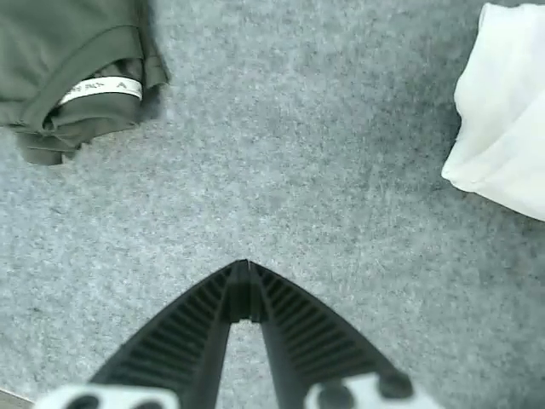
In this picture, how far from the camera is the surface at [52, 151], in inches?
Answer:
~10.2 in
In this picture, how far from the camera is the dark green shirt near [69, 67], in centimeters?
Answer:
~23.6 cm
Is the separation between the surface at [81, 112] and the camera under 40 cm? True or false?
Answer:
True
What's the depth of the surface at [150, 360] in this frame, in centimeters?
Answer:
~8.5 cm
